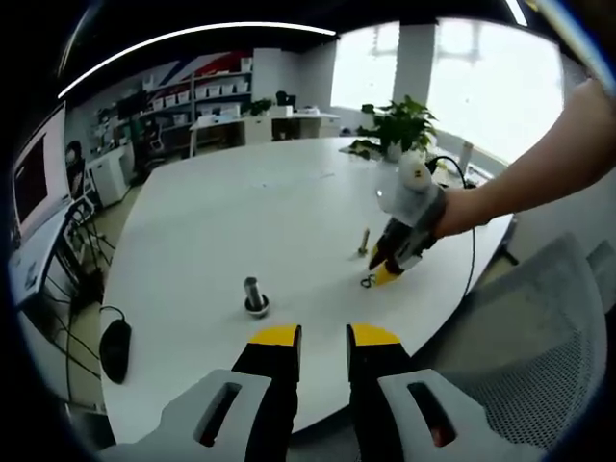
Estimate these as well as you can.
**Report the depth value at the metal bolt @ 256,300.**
256mm

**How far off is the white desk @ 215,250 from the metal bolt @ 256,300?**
178mm

